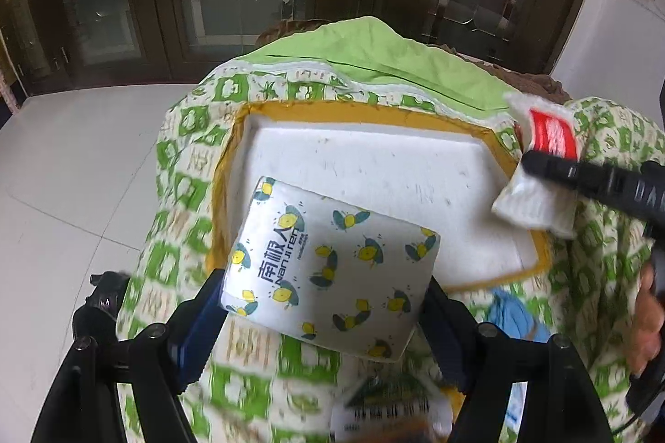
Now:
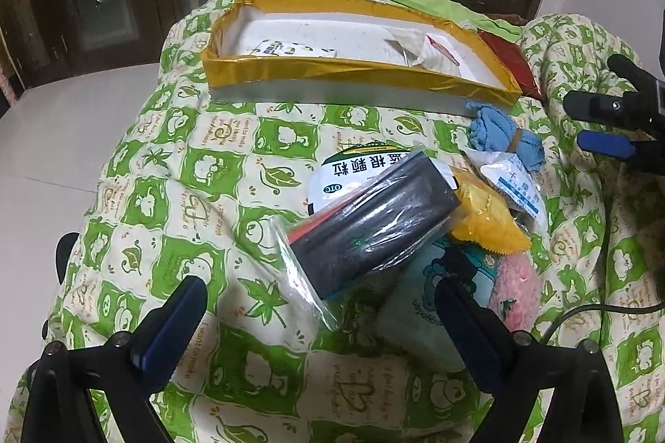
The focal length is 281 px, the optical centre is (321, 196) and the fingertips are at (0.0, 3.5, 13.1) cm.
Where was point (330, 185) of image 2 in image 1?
[350, 425]
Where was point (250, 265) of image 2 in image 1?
out of view
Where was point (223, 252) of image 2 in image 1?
out of view
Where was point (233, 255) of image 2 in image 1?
out of view
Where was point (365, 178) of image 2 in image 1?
[381, 427]
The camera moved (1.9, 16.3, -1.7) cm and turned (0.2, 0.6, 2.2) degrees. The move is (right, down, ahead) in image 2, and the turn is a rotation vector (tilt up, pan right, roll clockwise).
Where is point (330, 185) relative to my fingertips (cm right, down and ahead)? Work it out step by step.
Match in image 1: (350, 425)
Lens distortion: too large to triangulate
Depth: about 16.1 cm
Right of the camera = (x - centre x) * depth / focal length = (330 - 321) * 16.1 / 281 = 0.5 cm
Down from the camera = (y - centre y) * depth / focal length = (185 - 196) * 16.1 / 281 = -0.6 cm
From the fingertips = (right, down, depth) - fingertips = (0.5, -0.6, 16.1) - (0.0, 3.5, 13.1) = (0.5, -4.1, 3.0) cm
Between the fingers? no
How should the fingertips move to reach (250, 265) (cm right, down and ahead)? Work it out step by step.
Match in image 1: out of view, so can't triangulate
Depth: about 13.9 cm
Right of the camera: about -3.7 cm
Down from the camera: about 3.6 cm
From the fingertips = (right, down, depth) - fingertips = (-3.7, 3.6, 13.9) - (0.0, 3.5, 13.1) = (-3.7, 0.1, 0.8) cm
Between the fingers? maybe
